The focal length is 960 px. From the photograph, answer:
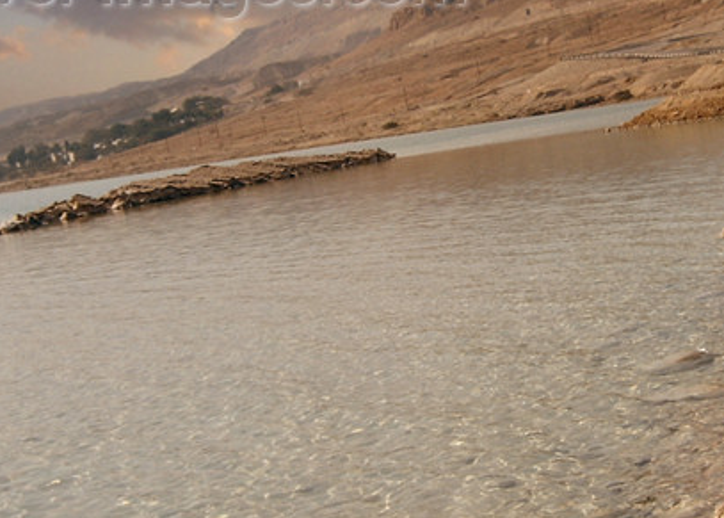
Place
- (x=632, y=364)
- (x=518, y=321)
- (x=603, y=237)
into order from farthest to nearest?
(x=603, y=237)
(x=518, y=321)
(x=632, y=364)

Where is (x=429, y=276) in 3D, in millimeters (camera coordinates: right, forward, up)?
(1489, 21120, -390)

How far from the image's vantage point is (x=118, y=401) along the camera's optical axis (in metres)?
15.3

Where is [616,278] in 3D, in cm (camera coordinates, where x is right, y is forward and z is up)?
(467, 1752, -36)

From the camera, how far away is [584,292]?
55.3 ft

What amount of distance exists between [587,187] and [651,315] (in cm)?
1927

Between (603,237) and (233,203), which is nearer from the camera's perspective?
(603,237)

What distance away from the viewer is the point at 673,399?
11.1 meters

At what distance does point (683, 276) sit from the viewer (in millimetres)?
16813

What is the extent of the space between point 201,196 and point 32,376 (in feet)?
175

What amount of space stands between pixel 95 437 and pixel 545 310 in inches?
291

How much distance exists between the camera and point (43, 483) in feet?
39.6

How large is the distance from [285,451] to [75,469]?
2780mm

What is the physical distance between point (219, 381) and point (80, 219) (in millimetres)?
54869

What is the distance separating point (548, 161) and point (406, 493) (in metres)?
40.3

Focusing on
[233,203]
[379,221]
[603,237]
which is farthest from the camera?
[233,203]

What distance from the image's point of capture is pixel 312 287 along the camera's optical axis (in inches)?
890

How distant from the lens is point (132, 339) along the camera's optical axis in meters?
20.1

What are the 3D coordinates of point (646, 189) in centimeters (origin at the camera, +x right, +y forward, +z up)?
(896, 2994, 218)

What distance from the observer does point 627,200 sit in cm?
2807

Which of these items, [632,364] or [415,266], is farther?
[415,266]

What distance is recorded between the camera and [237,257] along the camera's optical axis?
30.7 metres

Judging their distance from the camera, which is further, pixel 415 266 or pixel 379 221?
pixel 379 221
